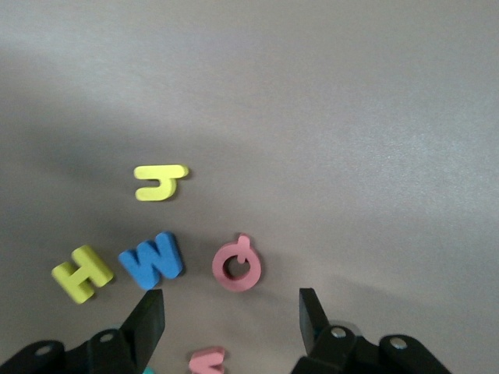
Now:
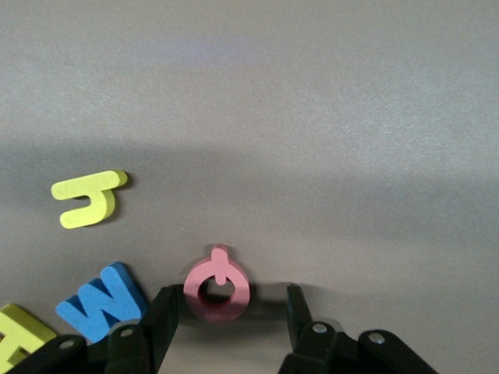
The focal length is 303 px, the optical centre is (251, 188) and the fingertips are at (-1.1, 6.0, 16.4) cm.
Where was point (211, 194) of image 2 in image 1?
[246, 196]
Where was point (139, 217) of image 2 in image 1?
[191, 202]
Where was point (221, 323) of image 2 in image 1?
[236, 291]
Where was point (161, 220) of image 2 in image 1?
[206, 207]
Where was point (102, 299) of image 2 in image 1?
[153, 256]
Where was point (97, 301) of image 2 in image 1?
[149, 256]
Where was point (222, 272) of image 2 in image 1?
[243, 254]
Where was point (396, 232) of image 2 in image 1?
[378, 251]
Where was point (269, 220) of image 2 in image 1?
[285, 223]
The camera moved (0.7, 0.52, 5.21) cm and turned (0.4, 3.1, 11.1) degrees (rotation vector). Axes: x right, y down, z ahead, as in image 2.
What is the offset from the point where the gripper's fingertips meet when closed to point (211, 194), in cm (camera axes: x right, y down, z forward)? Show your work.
Match in image 1: (246, 196)
Lens distortion: small
With the camera's turn undone = (246, 196) rotated by (-0.4, -3.1, -11.1) degrees = (232, 201)
Disparity in x = 232 − 211 = 21 px
Pixels from centre = 232 − 251 = -19 px
Depth = (focal length × move right − pixels from centre × move ahead) / disparity = (303 × 0.7 − (-19) × 5.21) / 21 = (212.1 − (-98.99)) / 21 = 311.09 / 21 = 14.8 cm
Right of the camera = (x − centre x) × depth / focal length = (211 − 251) × 14.8 / 303 = -2.0 cm
Down from the camera = (y − centre y) × depth / focal length = (194 − 188) × 14.8 / 303 = 0.3 cm
From the fingertips = (right, down, depth) − fingertips = (-2.0, 0.3, 14.8) − (-1.1, 6.0, 16.4) = (-0.9, -5.7, -1.6) cm
Would closing now pinch that exact spot? no
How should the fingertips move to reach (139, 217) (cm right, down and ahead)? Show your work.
Match in image 1: (191, 202)
Lens distortion: small
With the camera's turn undone = (191, 202) rotated by (-0.4, -3.1, -11.1) degrees = (178, 217)
Disparity in x = 178 − 139 = 39 px
Pixels from centre = 178 − 251 = -73 px
Depth = (focal length × move right − pixels from centre × move ahead) / disparity = (303 × 0.7 − (-73) × 5.21) / 39 = (212.1 − (-380.33)) / 39 = 592.43 / 39 = 15.2 cm
Right of the camera = (x − centre x) × depth / focal length = (139 − 251) × 15.2 / 303 = -5.6 cm
Down from the camera = (y − centre y) × depth / focal length = (217 − 188) × 15.2 / 303 = 1.5 cm
From the fingertips = (right, down, depth) − fingertips = (-5.6, 1.5, 15.2) − (-1.1, 6.0, 16.4) = (-4.5, -4.5, -1.2) cm
Would closing now pinch that exact spot? no
